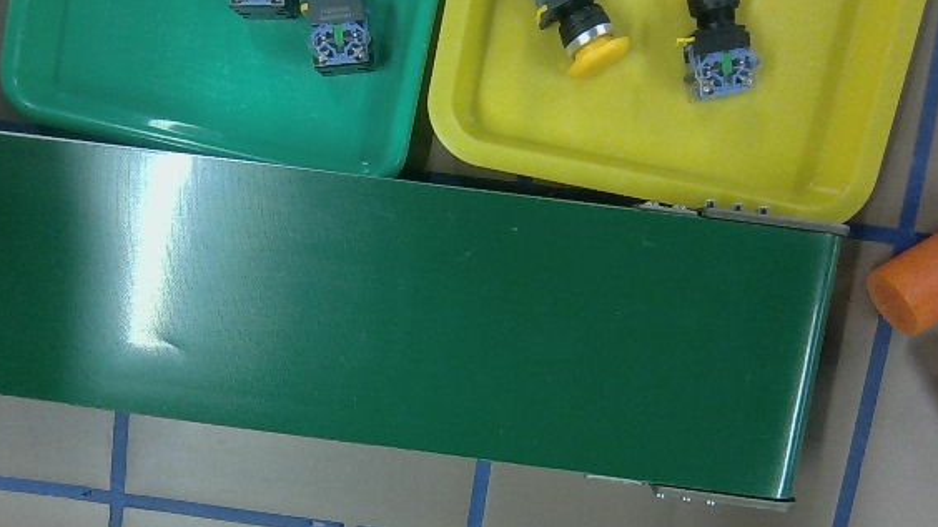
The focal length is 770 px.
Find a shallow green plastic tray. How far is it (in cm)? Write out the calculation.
Location: (117, 54)
Opposite edges: (2, 73), (423, 73)
Size in pixels = 423 − 2 = 421 px
True size ≈ 25.3 cm
Depth = focal length × true size / size in pixels = 770 × 25.3 / 421 = 46.3 cm
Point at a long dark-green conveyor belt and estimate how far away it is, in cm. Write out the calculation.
Location: (597, 339)
Opposite edges: (339, 439), (372, 180)
Size in pixels = √((372 − 339)² + (439 − 180)²) = 261 px
True size ≈ 14.5 cm
Depth = focal length × true size / size in pixels = 770 × 14.5 / 261 = 42.8 cm
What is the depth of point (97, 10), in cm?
47.9
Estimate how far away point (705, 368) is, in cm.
42.2
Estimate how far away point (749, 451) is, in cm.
42.6
